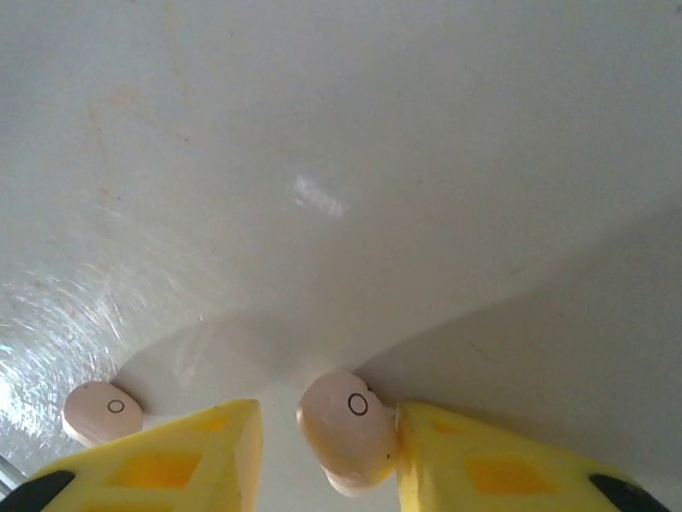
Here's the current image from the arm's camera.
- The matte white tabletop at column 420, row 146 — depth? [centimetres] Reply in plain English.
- The depth of the matte white tabletop at column 420, row 146 is 7.0 centimetres.
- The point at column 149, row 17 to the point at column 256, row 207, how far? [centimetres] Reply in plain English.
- Measured point to point, the point at column 149, row 17 and the point at column 256, row 207 are 3.7 centimetres apart.
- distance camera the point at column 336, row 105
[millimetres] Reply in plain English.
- In camera coordinates, the point at column 336, row 105 has a depth of 73 millimetres.
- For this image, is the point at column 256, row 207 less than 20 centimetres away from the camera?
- Yes
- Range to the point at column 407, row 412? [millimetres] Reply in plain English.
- The camera sees the point at column 407, row 412 at a depth of 85 millimetres.
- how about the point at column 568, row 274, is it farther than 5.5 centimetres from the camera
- Yes
